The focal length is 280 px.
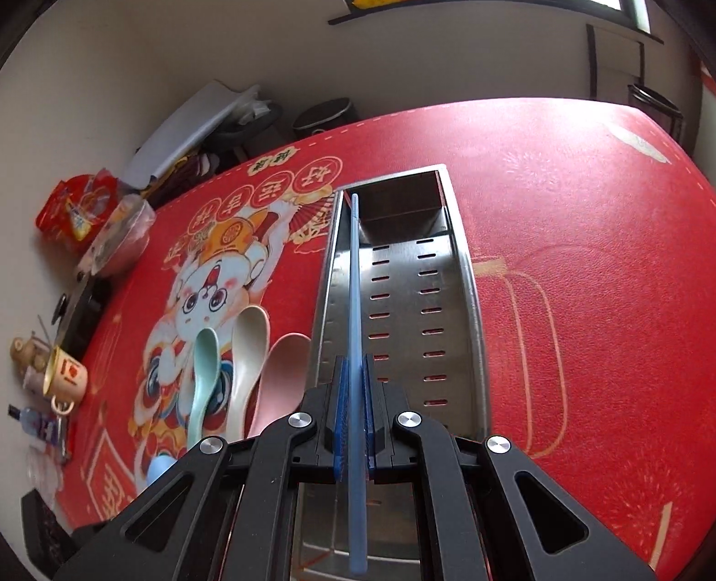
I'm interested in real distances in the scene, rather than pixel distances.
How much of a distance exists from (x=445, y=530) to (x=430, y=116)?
43.8 centimetres

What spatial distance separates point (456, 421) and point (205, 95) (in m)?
1.295

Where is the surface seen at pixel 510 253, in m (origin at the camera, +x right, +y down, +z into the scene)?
(0.116, -0.028, 0.191)

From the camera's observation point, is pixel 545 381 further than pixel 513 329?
No

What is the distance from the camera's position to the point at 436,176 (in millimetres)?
211

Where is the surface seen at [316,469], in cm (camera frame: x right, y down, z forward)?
(-1.1, 4.6, 6.2)

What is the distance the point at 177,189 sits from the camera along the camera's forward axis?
679mm

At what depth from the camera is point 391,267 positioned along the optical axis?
8.71 inches

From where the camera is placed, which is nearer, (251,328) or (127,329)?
(251,328)

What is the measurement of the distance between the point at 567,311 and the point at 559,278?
27 mm

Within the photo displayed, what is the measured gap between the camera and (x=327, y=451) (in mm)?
67

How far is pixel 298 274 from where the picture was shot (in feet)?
0.834

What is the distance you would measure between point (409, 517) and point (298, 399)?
0.348 ft

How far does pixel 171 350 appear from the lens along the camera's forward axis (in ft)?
0.871

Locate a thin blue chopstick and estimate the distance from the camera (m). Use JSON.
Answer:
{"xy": [356, 292], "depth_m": 0.149}

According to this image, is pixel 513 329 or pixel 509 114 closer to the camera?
pixel 513 329

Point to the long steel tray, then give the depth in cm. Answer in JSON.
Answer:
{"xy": [473, 292], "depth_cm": 14.3}

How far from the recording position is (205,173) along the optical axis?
0.727 m

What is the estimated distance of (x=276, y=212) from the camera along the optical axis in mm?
328
